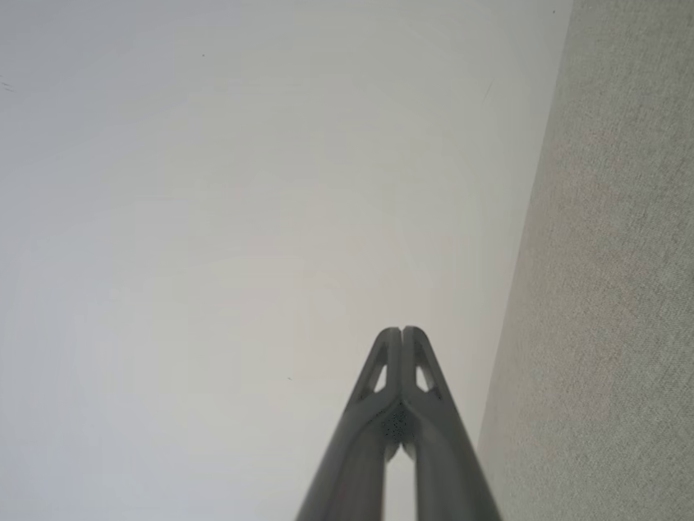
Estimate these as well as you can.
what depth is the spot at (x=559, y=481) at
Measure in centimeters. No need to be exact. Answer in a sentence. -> From the viewpoint of this photo, the spot at (x=559, y=481) is 27 centimetres away.
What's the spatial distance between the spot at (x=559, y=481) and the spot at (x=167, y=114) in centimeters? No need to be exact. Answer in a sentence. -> The actual distance between the spot at (x=559, y=481) and the spot at (x=167, y=114) is close to 53 centimetres.
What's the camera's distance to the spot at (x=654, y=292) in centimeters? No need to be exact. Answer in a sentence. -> Seen from the camera, the spot at (x=654, y=292) lies at a depth of 17 centimetres.
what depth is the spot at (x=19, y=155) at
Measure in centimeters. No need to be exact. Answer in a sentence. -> The range from the camera to the spot at (x=19, y=155) is 51 centimetres.
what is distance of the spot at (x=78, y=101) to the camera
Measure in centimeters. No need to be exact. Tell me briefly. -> The spot at (x=78, y=101) is at a depth of 48 centimetres.
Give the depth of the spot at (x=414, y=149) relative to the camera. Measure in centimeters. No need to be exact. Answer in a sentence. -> The estimated depth of the spot at (x=414, y=149) from the camera is 50 centimetres.
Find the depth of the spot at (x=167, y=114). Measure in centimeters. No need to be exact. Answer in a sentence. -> The spot at (x=167, y=114) has a depth from the camera of 49 centimetres.
